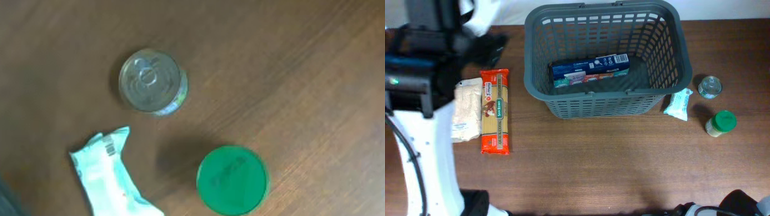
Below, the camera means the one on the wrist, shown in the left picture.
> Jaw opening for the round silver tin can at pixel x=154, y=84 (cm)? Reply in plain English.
Edge to edge, the round silver tin can at pixel x=154, y=84 spans 8.1 centimetres.
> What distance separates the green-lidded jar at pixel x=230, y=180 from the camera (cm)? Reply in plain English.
The range from the camera to the green-lidded jar at pixel x=230, y=180 is 37.5 centimetres.
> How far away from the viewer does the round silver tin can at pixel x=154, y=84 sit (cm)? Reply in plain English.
The round silver tin can at pixel x=154, y=84 is at a depth of 46.3 centimetres.
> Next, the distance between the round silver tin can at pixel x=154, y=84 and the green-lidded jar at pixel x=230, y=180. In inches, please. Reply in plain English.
The distance separating the round silver tin can at pixel x=154, y=84 and the green-lidded jar at pixel x=230, y=180 is roughly 5.9 inches.
